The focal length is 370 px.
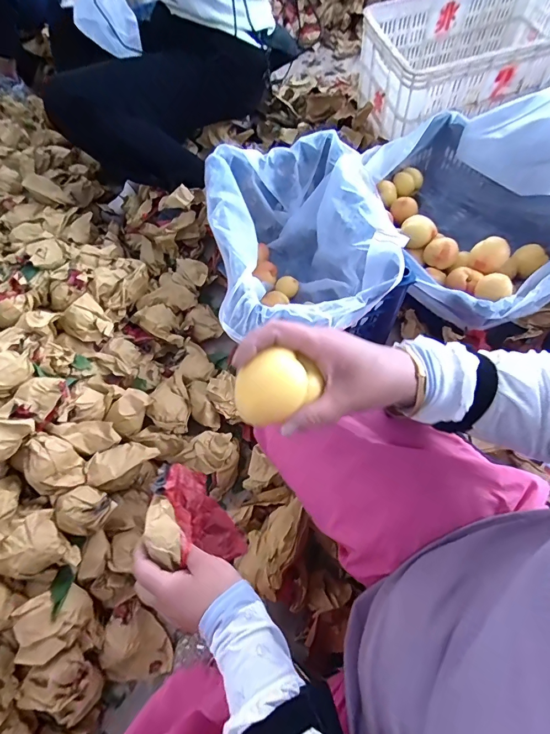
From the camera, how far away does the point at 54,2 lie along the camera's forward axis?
4.217 feet

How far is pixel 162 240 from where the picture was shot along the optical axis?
3.043ft

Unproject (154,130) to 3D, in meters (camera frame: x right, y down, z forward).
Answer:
(-0.298, -0.584, 0.909)

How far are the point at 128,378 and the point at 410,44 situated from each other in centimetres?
122.1

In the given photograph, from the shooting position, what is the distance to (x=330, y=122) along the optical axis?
1165mm

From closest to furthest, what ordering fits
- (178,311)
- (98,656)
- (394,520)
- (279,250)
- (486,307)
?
(394,520)
(98,656)
(486,307)
(178,311)
(279,250)

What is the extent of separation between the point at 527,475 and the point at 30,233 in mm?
1129

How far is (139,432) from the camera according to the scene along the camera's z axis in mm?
730

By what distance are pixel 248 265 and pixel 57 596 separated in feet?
2.062

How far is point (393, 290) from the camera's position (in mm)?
663

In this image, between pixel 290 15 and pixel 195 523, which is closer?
pixel 195 523

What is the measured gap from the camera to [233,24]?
79.6 centimetres

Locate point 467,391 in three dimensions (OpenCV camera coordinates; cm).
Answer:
(15.7, 2.0, 30.0)

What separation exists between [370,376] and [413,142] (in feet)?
2.845

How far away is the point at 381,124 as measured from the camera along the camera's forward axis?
1065 mm

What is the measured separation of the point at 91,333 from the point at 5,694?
0.581 m

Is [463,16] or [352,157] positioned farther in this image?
[463,16]

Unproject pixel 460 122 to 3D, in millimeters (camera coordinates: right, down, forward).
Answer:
(453, -598, 902)

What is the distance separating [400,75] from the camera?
893 millimetres

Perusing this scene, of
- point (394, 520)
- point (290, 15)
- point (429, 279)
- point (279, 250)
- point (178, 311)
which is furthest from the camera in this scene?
point (290, 15)

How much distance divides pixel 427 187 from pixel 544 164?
0.909ft

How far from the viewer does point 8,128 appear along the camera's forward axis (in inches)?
42.18

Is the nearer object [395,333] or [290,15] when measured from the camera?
[395,333]
